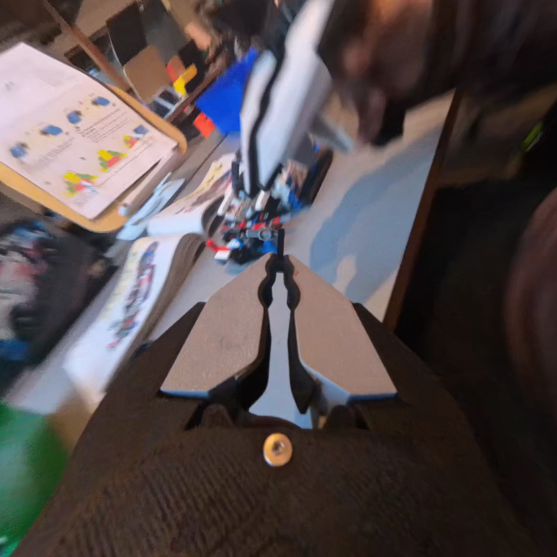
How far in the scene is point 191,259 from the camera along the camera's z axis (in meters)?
0.370

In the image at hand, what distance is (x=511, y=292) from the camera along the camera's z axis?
0.644ft

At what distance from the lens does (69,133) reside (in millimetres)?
526

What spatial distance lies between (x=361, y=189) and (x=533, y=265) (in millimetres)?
157

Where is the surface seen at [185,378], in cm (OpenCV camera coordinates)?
(-2.6, 2.8, 6.7)

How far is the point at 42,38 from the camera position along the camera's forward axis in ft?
15.752

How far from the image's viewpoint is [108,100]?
57.8 cm

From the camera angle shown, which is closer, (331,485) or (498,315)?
(331,485)

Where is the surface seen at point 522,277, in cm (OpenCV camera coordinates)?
(18.7, -0.1, 18.6)

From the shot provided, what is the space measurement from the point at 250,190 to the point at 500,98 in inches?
11.07

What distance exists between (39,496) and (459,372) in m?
0.339

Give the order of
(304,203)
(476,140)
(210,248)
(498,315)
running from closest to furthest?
(498,315), (304,203), (210,248), (476,140)

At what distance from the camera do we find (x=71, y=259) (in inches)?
21.35

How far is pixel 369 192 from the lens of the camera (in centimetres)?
25.6

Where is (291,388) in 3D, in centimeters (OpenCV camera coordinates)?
(0.9, 7.7, 17.0)

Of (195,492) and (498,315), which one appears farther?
(498,315)

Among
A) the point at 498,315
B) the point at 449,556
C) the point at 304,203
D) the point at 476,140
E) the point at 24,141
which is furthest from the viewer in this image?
the point at 476,140

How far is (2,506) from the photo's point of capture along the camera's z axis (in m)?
0.160

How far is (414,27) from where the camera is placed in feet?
0.516

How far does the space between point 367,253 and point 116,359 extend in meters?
0.319

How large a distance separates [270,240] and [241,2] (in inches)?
46.16

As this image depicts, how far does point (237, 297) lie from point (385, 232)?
16.8 cm

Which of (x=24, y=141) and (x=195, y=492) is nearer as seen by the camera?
(x=195, y=492)
